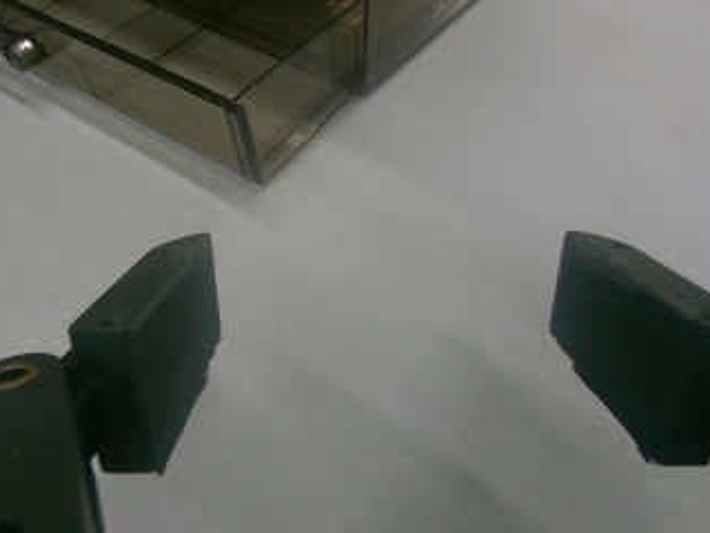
Point (313,183) vs point (531,338): how much deeper into the scene is the first? Answer in a sentence.
Answer: The depth offset of point (313,183) relative to point (531,338) is 31 mm.
Tell me the distance from the camera to point (300,109). Answer in a sentence.
Answer: Along the camera's viewing axis, point (300,109) is 163 mm out.
Between point (358,267) and point (41,245), what's the distance? Answer in a sentence.
Answer: As the crow flies, point (358,267) to point (41,245) is 96 mm.
How far are point (602,325) and point (300,109) from each other? Answer in a sentence.
Answer: A string stretched from point (602,325) to point (300,109) would measure 119 mm.
In this picture, how far from the camera is point (358,267)? Answer in a sentence.
Answer: In camera coordinates, point (358,267) has a depth of 142 mm.
